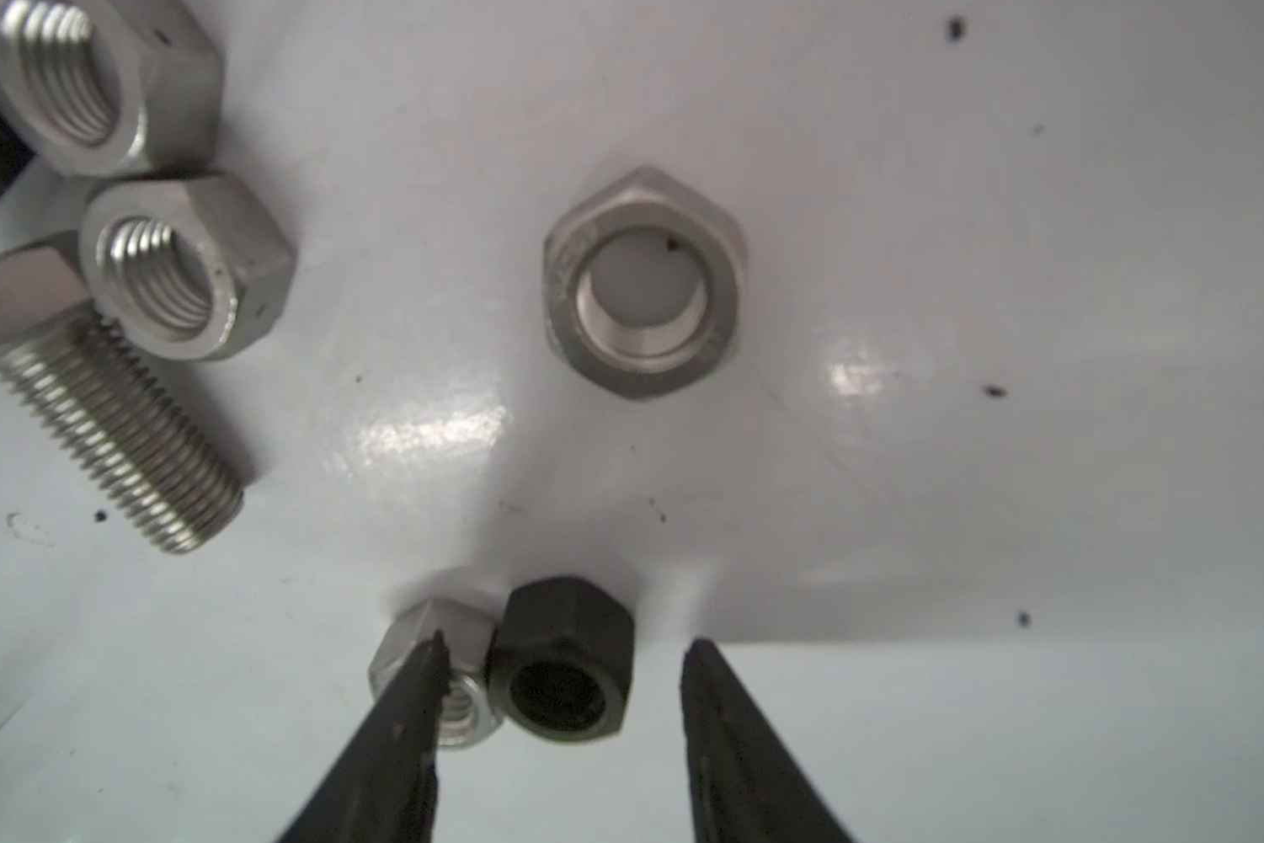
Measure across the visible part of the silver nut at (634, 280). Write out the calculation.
Real size ~ 2.5 cm
Edges: (554, 227), (732, 345)
Apparent size = sqrt((732 - 554)**2 + (345 - 227)**2) = 214 px
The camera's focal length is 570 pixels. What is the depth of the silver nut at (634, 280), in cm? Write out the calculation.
Depth = focal length * real size / apparent size = 570 * 2.5 / 214 = 6.7 cm
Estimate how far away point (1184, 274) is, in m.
0.067
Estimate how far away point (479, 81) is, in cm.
7.2
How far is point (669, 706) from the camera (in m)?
0.110
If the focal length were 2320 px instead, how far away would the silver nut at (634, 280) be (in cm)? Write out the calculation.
Depth = focal length * real size / apparent size = 2320 * 2.5 / 214 = 27.1 cm
